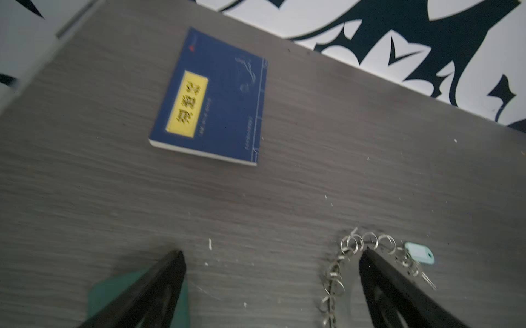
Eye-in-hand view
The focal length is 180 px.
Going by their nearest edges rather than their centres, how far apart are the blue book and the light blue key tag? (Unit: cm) 24.4
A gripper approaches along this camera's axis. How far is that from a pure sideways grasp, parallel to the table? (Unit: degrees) 64
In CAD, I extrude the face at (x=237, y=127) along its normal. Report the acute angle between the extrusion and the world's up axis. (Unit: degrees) 4
